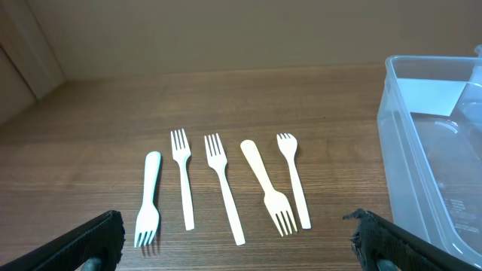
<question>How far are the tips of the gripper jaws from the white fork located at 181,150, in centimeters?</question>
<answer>29.4cm</answer>
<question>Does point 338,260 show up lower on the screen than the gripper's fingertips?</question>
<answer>yes</answer>
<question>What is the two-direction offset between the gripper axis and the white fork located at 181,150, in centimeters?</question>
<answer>left: 9.2cm, down: 11.3cm</answer>
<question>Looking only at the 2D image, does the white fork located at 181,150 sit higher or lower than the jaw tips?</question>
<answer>higher</answer>
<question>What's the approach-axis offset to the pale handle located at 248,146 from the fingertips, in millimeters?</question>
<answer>255mm</answer>
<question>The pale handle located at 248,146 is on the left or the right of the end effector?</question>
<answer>right</answer>
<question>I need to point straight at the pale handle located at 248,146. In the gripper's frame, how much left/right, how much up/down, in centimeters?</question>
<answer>right: 1.1cm, down: 10.5cm</answer>
